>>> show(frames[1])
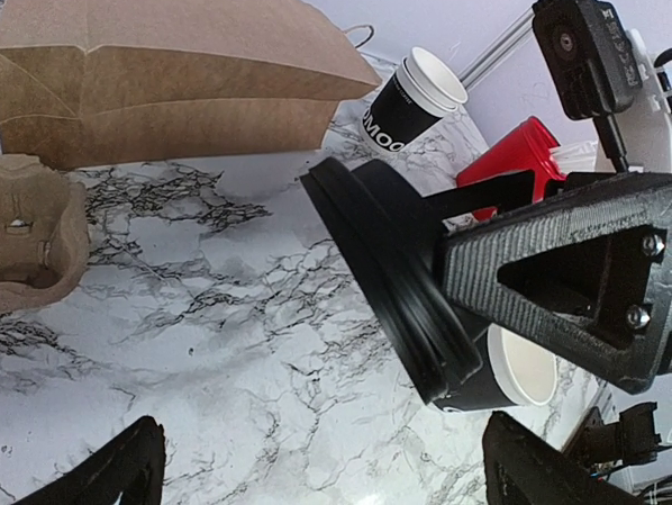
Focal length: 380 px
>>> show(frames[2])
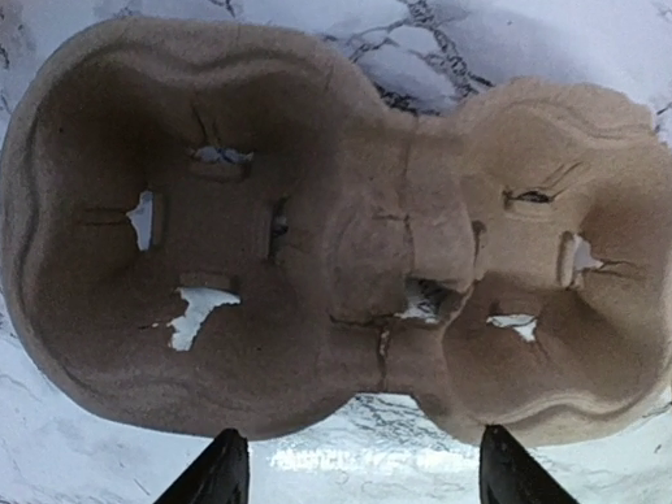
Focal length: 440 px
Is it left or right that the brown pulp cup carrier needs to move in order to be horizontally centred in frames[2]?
left
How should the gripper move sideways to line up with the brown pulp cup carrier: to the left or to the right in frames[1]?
left
